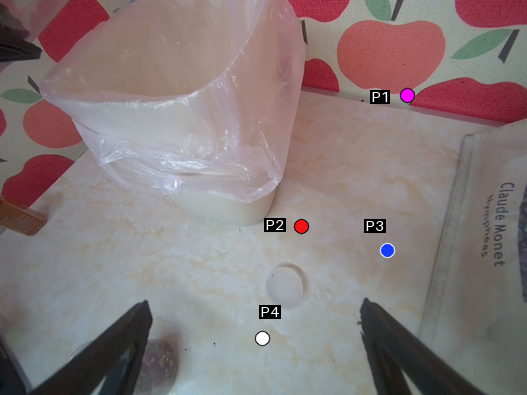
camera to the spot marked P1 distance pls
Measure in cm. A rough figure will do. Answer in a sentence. The spot marked P1 has a depth from the camera of 49 centimeters.
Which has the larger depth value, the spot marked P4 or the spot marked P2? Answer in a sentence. Between the spot marked P4 and the spot marked P2, the one lying at greater depth is the spot marked P2.
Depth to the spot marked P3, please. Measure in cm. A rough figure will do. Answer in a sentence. The depth of the spot marked P3 is 34 centimeters.
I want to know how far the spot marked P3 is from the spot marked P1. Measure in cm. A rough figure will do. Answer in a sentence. The distance from the spot marked P3 to the spot marked P1 is 34 centimeters.
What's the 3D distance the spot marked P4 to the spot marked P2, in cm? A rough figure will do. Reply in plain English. Straight-line distance, the spot marked P4 to the spot marked P2: 17 centimeters.
